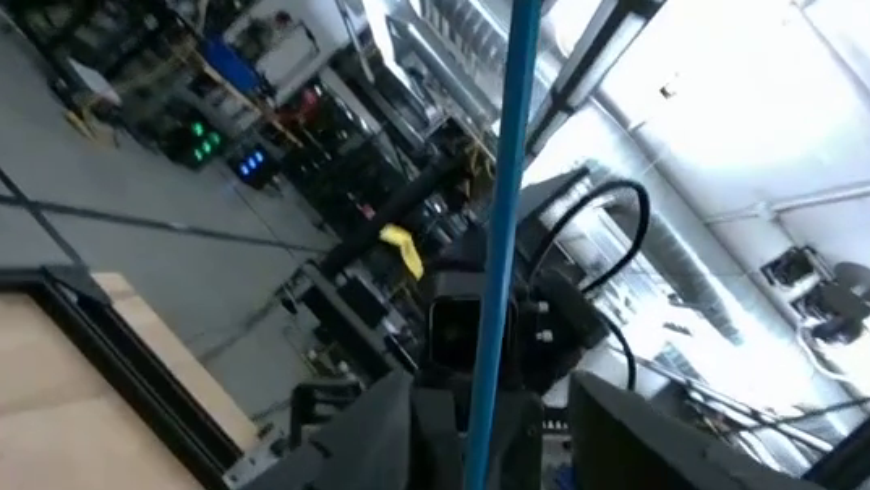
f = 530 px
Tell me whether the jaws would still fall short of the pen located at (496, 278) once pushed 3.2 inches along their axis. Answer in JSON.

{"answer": false}

